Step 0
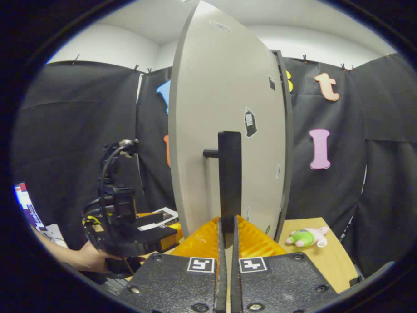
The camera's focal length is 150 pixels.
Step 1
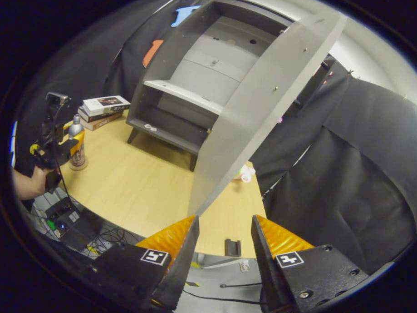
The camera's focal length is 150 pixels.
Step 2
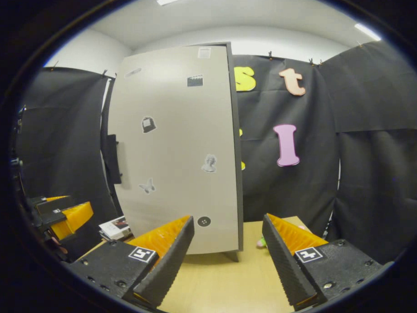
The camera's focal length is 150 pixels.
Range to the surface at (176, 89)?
36.7 cm

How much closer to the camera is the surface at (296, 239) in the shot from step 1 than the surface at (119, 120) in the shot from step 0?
90.1 cm

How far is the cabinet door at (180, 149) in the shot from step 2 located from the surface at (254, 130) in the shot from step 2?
68.2 cm

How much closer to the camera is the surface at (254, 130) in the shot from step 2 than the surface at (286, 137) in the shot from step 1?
14.1 cm

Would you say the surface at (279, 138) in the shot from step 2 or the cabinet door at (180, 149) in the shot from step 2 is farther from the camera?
The surface at (279, 138) in the shot from step 2

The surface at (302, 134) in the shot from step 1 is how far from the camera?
102.0 cm

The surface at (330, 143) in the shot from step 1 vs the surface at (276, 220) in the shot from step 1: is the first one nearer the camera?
Yes

